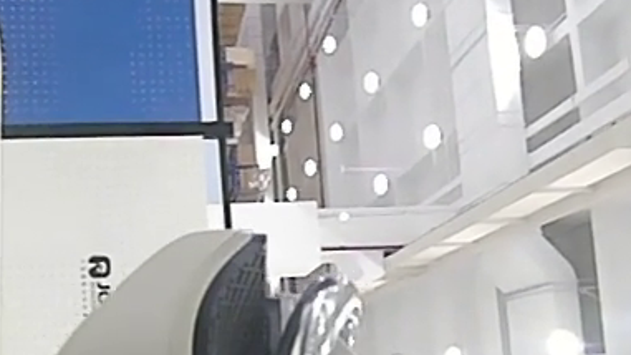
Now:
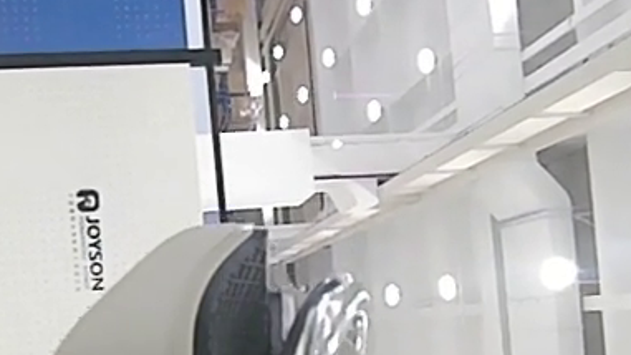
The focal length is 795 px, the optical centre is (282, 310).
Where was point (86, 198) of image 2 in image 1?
[98, 264]
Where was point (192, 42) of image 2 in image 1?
[206, 115]
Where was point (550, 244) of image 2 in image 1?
[556, 317]
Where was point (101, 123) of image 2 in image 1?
[116, 192]
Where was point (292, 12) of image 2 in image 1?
[301, 89]
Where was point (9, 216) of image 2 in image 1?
[22, 280]
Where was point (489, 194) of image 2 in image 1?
[494, 267]
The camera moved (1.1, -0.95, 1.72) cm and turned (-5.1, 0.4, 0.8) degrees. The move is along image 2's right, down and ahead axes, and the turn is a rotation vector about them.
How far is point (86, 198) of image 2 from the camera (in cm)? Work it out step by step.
Match in image 1: (98, 264)
Lens distortion: small
Without the rotation = (98, 264) rotated by (5.1, -0.4, -0.8) degrees = (89, 195)
Parallax in x = 89 - 86 = 3 px, too small to triangulate
Depth by eye ≈ 292.7 cm
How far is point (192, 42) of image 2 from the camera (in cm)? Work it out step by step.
Match in image 1: (206, 115)
Lens distortion: small
Without the rotation = (206, 115) rotated by (5.1, -0.4, -0.8) degrees = (195, 39)
Parallax in x = 195 - 192 = 3 px, too small to triangulate
Depth by eye ≈ 296.8 cm
